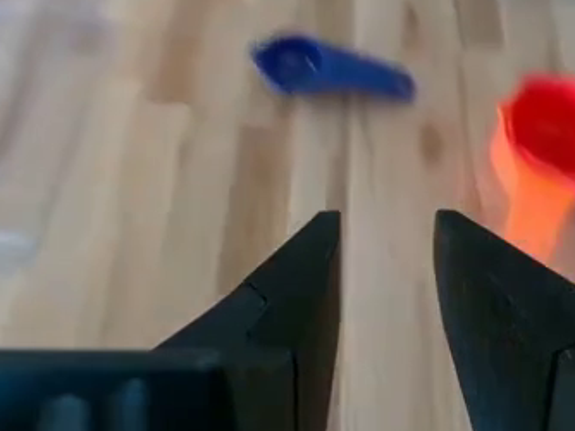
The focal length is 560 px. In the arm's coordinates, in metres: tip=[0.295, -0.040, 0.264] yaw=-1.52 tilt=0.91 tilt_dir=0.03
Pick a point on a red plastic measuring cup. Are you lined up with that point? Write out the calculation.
Red plastic measuring cup: pixel (558, 159)
Spot straight below the gripper: (352, 410)
Error right in the picture ≈ 0.143 m
Error up in the picture ≈ 0.151 m
Picture right, in the arm's axes = (cos(yaw), sin(yaw)) = (cos(-1.52), sin(-1.52)) = (0.051, -0.999)
Picture up, in the arm's axes = (-sin(yaw), cos(yaw)) = (0.999, 0.051)
Move = error right × picture right + error up × picture up = 0.143 × (0.051, -0.999) + 0.151 × (0.999, 0.051) = (0.158, -0.135) m
Target = tip + move = (0.295, -0.040) + (0.158, -0.135) = (0.453, -0.175) m
Length of the move = √(0.158² + (-0.135)²) = 0.208 m
Lined up (within 0.02 m)? 0.208 ≥ 0.02, so no
